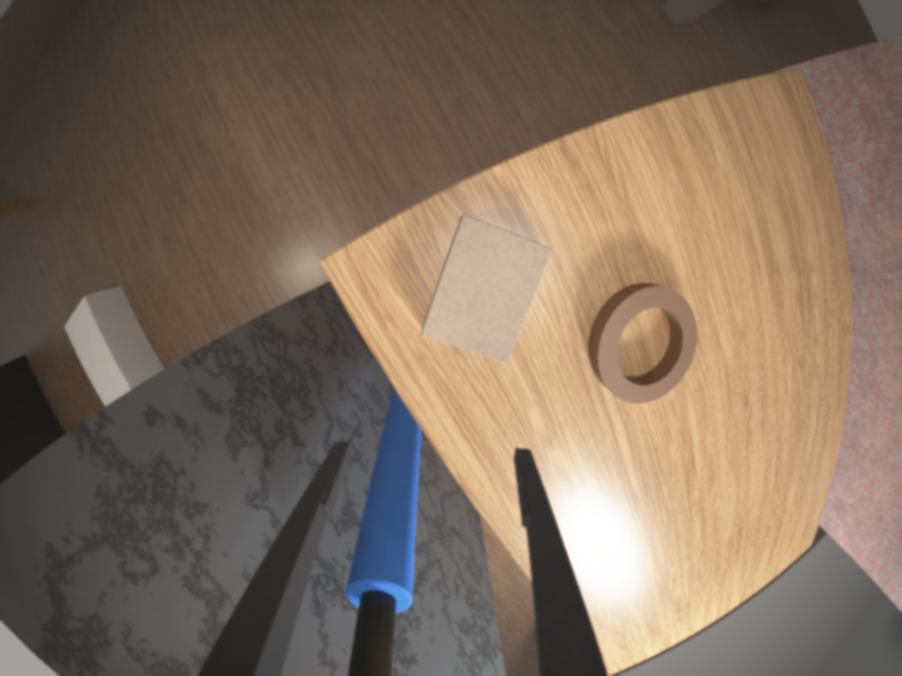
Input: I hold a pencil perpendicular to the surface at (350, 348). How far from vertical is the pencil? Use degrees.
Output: 90
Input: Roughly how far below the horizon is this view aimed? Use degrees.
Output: 74
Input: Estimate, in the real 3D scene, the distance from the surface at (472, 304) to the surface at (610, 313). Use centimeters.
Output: 12.2
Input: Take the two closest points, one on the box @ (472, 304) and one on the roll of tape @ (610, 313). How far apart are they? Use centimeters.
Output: 7.2
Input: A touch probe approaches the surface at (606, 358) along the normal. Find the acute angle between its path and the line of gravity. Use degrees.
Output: 0
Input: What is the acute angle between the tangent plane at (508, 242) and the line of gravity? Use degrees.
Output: 90
